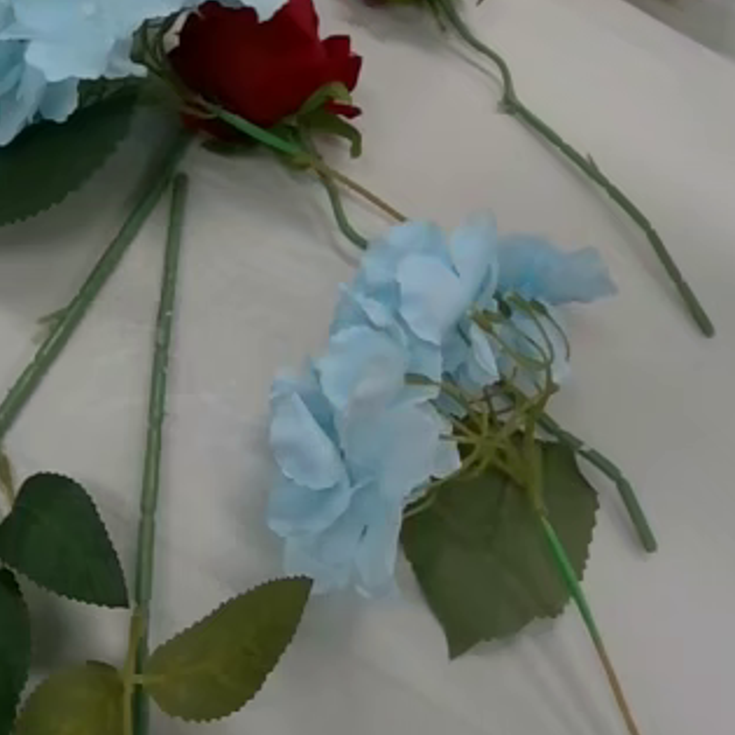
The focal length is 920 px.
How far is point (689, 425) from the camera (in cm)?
42.4
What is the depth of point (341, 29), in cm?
50.9
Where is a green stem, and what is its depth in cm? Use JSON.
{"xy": [442, 1], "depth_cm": 54.8}
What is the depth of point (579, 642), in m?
0.346
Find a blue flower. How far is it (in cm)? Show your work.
Pixel: (346, 446)
Opposite edges: (359, 586), (369, 327)
Apparent size = sqrt((369 - 359)^2 + (586 - 327)^2) = 259 px
Actual size ≈ 8.8 cm
Distance = focal length * actual size / apparent size = 920 * 8.8 / 259 = 31.3 cm
